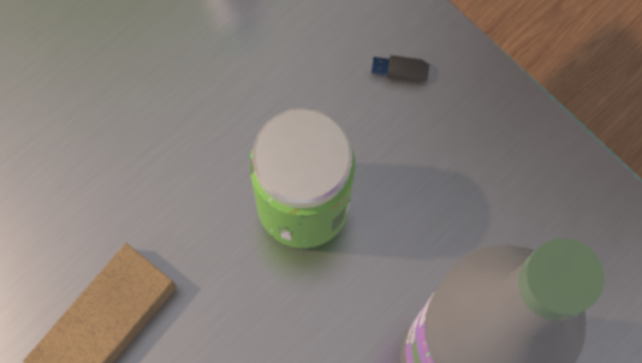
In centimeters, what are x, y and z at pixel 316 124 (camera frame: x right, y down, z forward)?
(-0.3, -3.4, 60.8)

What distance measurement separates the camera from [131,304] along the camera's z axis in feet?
2.205

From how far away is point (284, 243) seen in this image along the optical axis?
699mm

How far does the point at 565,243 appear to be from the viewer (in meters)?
0.401

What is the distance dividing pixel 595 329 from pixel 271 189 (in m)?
0.254

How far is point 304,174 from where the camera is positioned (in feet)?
1.965

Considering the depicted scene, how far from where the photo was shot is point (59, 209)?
0.713 m

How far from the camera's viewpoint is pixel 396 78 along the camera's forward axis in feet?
2.411

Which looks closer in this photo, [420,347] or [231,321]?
[420,347]

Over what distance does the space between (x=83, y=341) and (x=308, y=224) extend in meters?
0.171

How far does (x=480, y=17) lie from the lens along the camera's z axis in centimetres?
164.9

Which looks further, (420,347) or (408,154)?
(408,154)

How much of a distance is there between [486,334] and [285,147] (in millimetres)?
189

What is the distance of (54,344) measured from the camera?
2.179 feet

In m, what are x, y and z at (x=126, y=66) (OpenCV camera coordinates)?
(-0.142, -0.084, 0.743)

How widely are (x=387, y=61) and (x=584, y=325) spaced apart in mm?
293
